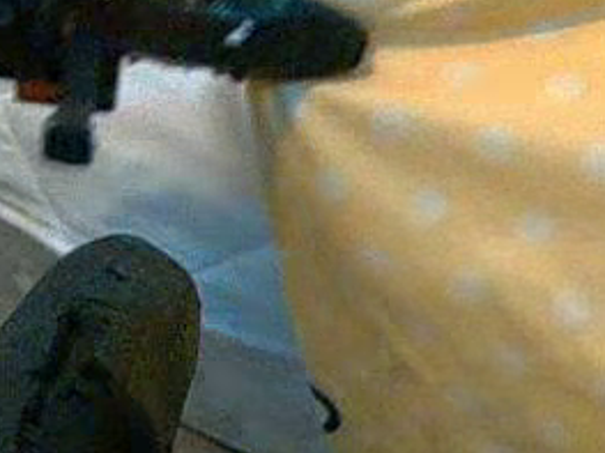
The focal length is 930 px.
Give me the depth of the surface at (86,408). The distance from the camera to the surface at (86,408) is 0.076 metres.
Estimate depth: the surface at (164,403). The surface at (164,403) lies at roughly 0.090 metres from the camera.
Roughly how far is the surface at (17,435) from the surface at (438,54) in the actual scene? The actual distance between the surface at (17,435) and the surface at (438,54) is close to 0.239 metres.
